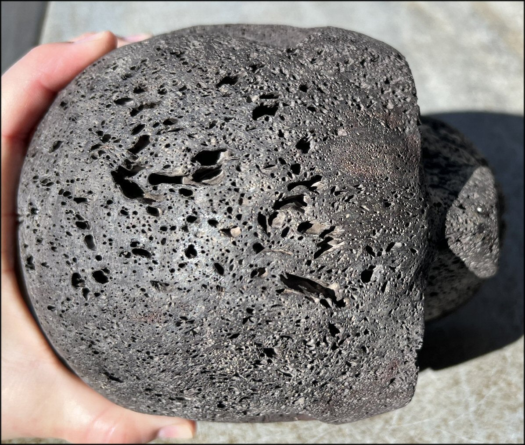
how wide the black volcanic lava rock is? Approx. 126 mm
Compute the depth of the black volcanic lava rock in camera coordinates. Approx. 223 mm
